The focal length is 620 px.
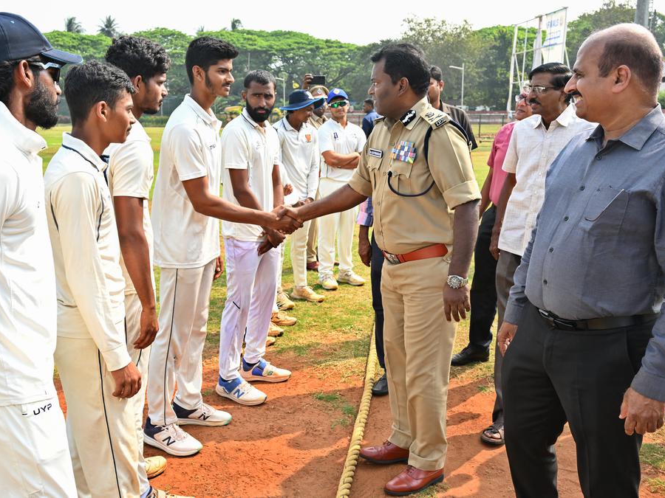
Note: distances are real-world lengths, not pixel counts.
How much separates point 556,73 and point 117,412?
342 centimetres

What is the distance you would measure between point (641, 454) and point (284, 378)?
2784mm

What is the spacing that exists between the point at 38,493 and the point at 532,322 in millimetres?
2004

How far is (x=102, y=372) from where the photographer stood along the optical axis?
2.81 meters

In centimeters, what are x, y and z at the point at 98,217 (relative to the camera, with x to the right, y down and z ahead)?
(-98, -13, 268)

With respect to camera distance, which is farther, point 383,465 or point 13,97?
point 383,465

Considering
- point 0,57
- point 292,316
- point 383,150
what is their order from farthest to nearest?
point 292,316, point 383,150, point 0,57

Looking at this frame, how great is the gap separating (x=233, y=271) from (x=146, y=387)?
1.08 m

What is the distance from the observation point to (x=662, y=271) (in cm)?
234

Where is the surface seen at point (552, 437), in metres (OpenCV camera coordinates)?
(1.00, 0.86, 2.79)

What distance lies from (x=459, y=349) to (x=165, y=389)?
2901 millimetres

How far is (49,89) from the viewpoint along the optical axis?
7.86ft

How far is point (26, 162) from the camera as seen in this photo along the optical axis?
2190 mm

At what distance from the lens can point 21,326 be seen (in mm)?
2131

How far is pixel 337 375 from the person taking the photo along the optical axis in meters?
5.45

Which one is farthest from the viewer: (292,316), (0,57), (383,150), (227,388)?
(292,316)

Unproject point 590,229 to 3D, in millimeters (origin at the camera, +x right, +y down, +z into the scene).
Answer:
(1001, -74, 2359)

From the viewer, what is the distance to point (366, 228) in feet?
15.7

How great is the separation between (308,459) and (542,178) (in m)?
2.43

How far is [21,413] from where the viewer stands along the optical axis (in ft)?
6.88

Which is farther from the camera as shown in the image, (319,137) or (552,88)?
(319,137)

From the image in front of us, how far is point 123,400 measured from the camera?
294 centimetres

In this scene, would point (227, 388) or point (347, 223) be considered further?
point (347, 223)
